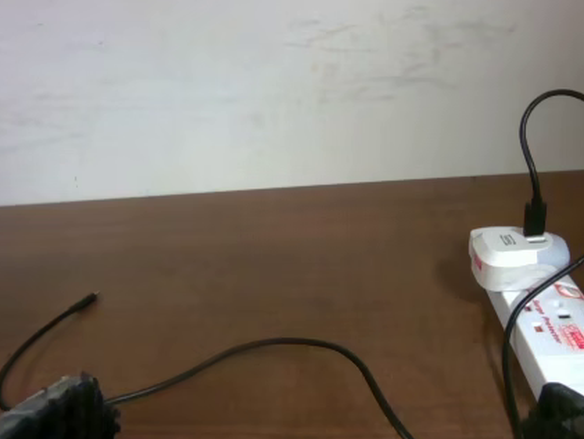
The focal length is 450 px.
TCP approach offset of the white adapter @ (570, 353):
16 cm
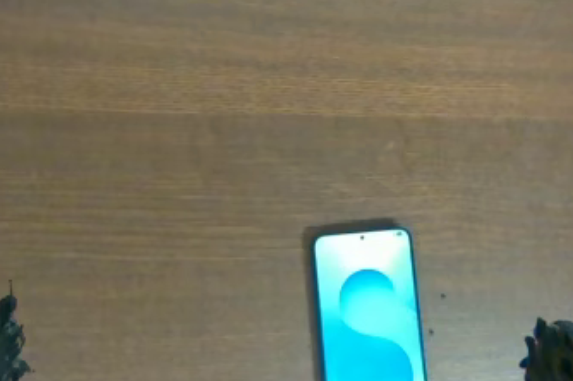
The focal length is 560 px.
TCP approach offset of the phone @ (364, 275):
25 cm
